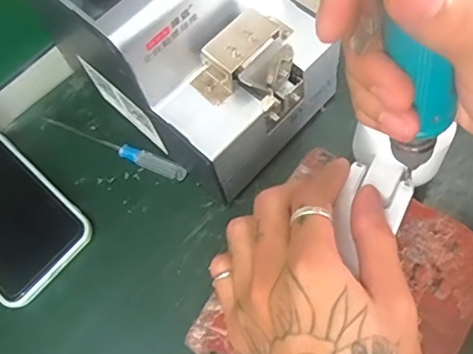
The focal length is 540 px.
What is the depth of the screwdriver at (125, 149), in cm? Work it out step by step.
Edges: (45, 118), (186, 177)
Real size across the line of sight ≈ 11.6 cm
Apparent size = sqrt((186 - 45)^2 + (177 - 118)^2) = 153 px
Distance from the camera = focal length * real size / apparent size = 540 * 11.6 / 153 = 40.9 cm
